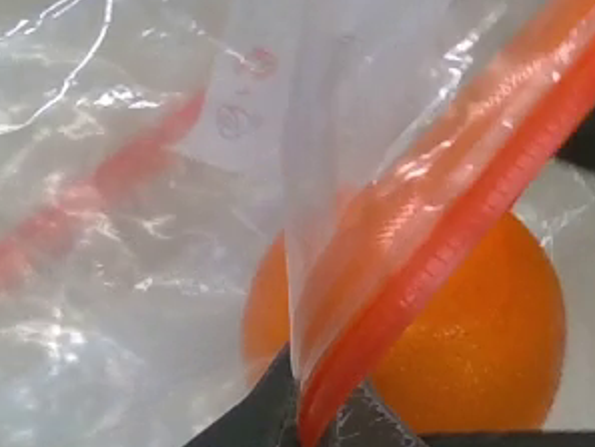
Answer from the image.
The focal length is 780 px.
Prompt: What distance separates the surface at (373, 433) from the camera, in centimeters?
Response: The surface at (373, 433) sits about 9.3 cm away.

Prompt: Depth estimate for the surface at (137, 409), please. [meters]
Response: That's 0.266 m.

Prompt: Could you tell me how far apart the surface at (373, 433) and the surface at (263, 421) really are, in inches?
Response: ~0.6 in

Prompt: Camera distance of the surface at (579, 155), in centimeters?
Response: 17.8 cm or so.

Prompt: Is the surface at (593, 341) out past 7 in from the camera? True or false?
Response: true

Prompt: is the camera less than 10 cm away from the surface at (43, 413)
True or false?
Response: false

